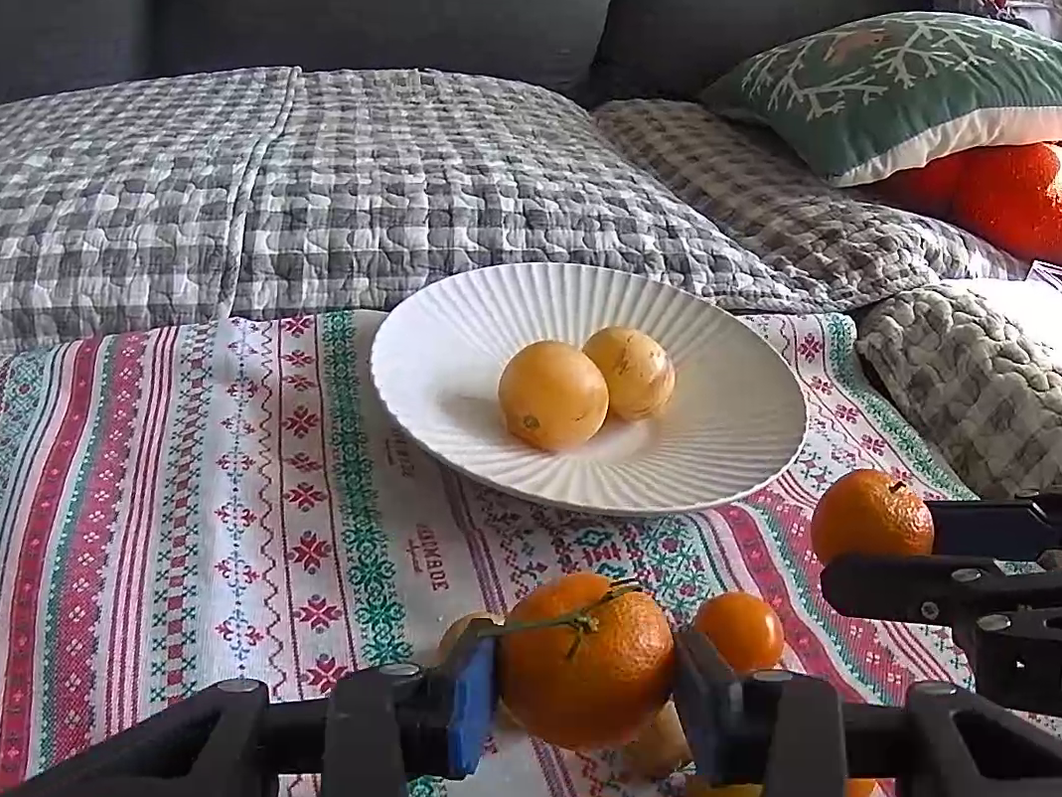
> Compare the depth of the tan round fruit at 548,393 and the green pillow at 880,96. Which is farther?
the green pillow
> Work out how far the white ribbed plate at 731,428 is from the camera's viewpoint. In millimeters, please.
roughly 359mm
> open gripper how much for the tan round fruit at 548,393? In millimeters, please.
roughly 50mm
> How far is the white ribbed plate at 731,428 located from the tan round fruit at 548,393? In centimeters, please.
roughly 9.5cm
